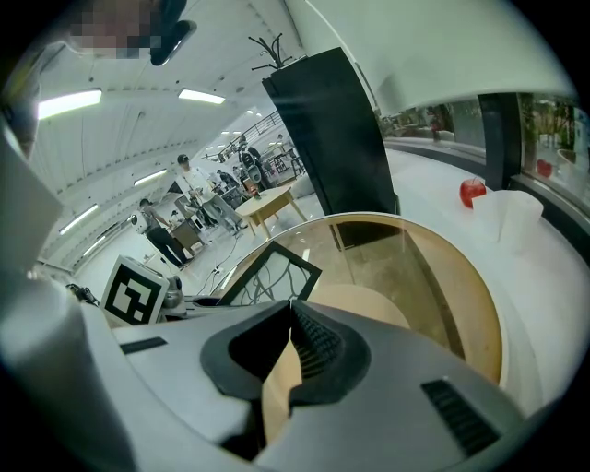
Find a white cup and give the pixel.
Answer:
(512, 213)

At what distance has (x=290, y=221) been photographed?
176.3cm

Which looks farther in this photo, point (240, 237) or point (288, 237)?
point (240, 237)

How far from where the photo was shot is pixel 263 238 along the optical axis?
1.749 metres

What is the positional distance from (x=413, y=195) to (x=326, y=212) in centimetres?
44.1

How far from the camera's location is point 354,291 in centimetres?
45.6

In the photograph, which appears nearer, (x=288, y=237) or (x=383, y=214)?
(x=383, y=214)

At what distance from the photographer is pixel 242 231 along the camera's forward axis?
2.378 metres

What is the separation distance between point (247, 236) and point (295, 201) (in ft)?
3.209

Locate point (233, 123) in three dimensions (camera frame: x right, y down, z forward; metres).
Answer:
(-1.843, -3.493, 3.476)

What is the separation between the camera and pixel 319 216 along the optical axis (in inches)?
59.04

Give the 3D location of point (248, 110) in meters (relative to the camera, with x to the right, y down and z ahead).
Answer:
(-1.312, -3.722, 3.200)

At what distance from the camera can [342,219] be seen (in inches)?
15.87

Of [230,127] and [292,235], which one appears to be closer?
[292,235]

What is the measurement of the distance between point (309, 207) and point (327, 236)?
1.431 metres

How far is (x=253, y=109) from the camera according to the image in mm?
3189

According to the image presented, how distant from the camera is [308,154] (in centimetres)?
60.9
